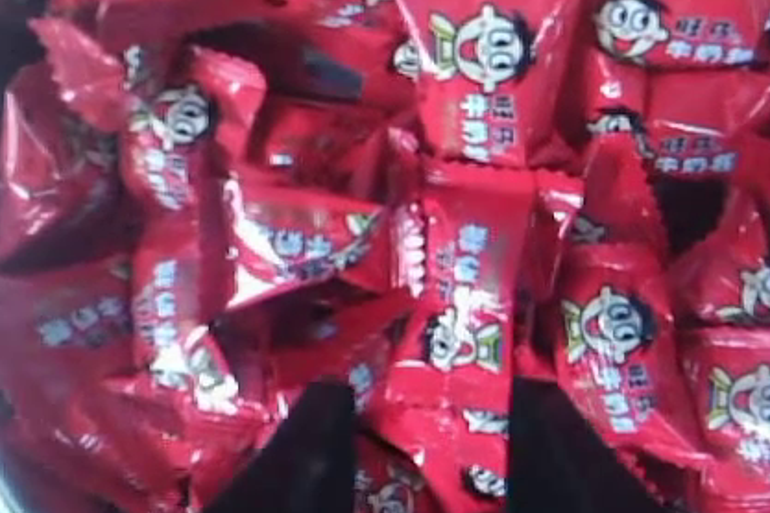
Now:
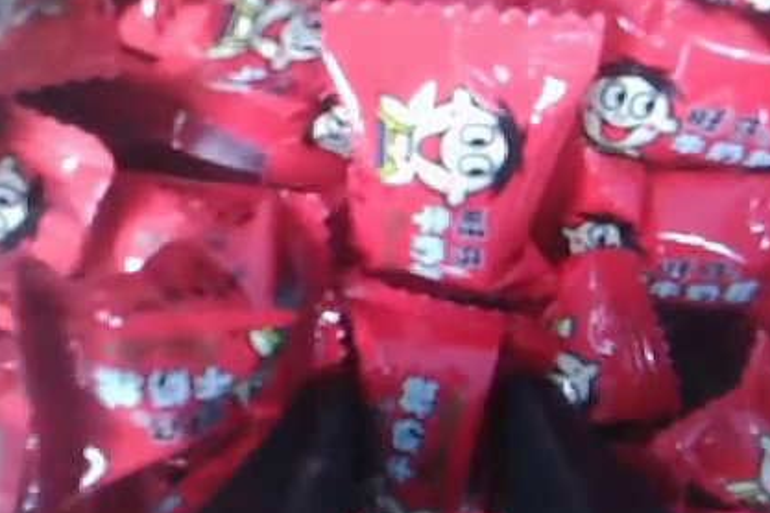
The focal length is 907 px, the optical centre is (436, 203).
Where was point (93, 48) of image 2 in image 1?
out of view
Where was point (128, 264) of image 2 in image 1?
[273, 160]
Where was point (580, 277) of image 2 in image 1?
[594, 156]
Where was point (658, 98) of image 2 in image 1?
[650, 14]
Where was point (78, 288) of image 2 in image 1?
[240, 167]
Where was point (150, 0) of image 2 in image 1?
out of view
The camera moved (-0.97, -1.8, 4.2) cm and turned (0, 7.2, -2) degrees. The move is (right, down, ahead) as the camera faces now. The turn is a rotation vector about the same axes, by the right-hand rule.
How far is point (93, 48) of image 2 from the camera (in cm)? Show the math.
Same point in image 1: out of view, so can't triangulate
Depth ≈ 10.9 cm
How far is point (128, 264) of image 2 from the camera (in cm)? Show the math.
Same point in image 1: (273, 160)
Lens distortion: small
Corrected for the turn = (273, 160) rotated by (0, -7.2, 2) degrees = (154, 151)
Disparity in y = 151 - 264 = -113 px
Pixels from centre = 151 - 203 = -52 px
Depth = (focal length * move down - pixels from centre * move ahead) / disparity = (907 * (-1.8) - (-52) * 4.2) / (-113) = (-1632.6 - (-218.4)) / (-113) = -1414.2 / (-113) = 12.5 cm
